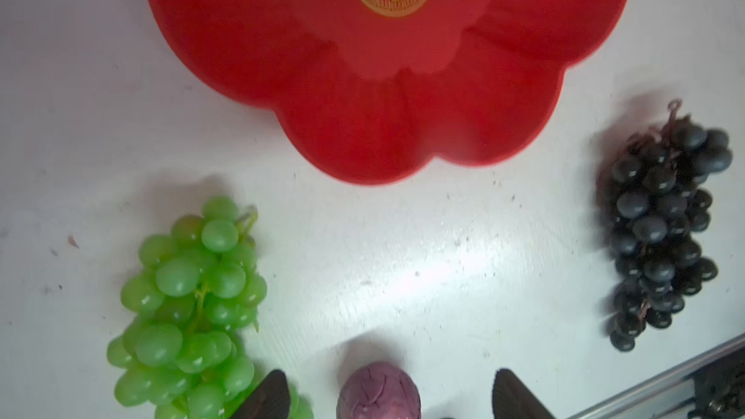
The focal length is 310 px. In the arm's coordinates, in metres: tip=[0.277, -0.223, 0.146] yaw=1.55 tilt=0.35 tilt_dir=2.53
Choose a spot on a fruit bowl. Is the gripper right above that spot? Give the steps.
Fruit bowl: at (404, 55)
Where the gripper would land: (351, 256)
Error right in the image ~ 0.038 m
Error up in the image ~ 0.130 m
Image right, in the arm's axes = (cos(yaw), sin(yaw)) = (cos(1.55), sin(1.55)) = (0.021, 1.000)
Image up, in the arm's axes = (-sin(yaw), cos(yaw)) = (-1.000, 0.021)
Move = error right * image right + error up * image up = 0.038 * (0.021, 1.000) + 0.130 * (-1.000, 0.021) = (-0.129, 0.041) m
Target = tip + move = (0.277, -0.223) + (-0.129, 0.041) = (0.148, -0.182) m
Distance to move = sqrt((-0.129)**2 + 0.041**2) = 0.135 m
Lined up (within 0.02 m)? 0.135 >= 0.02, so no
